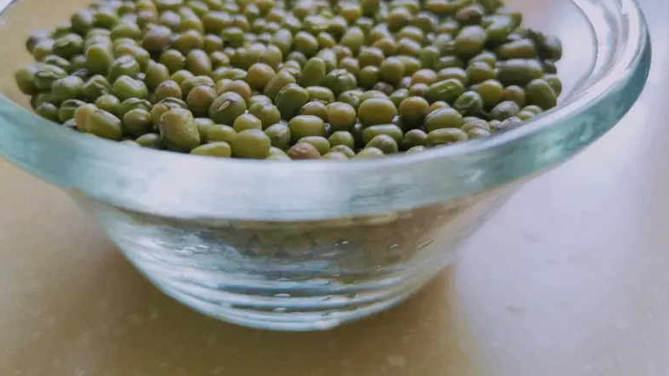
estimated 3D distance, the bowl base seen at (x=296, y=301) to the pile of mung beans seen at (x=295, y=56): 0.044 m
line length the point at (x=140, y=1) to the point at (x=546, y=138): 0.083 m
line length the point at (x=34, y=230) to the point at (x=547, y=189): 0.080 m
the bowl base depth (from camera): 0.161 m
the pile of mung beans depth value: 0.190 m
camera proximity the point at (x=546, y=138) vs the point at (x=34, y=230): The point at (x=546, y=138)
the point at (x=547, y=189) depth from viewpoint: 0.195 m
